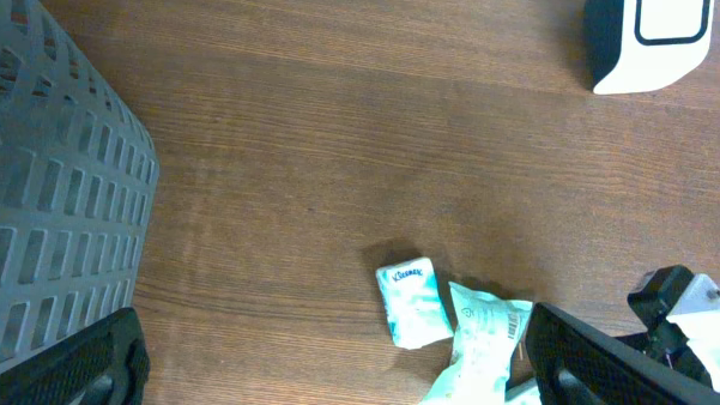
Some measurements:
(1) How far ahead of your fingertips is the soft teal-and-white tissue pack at pixel (417, 320), counting only the way the gripper faces? Answer in a sentence.
Solution: It's 7.6 inches.
(2) Would the hand remain short of the grey perforated plastic bin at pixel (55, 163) following a 4 inches forward move along its axis? Answer yes or no.
Solution: yes
(3) Is the gripper currently to the right of the soft teal-and-white tissue pack at pixel (417, 320), so that it must move left? Answer yes or no.
Solution: no
(4) Tell me if the grey perforated plastic bin is further right than the fingers. Answer yes or no.
Solution: no
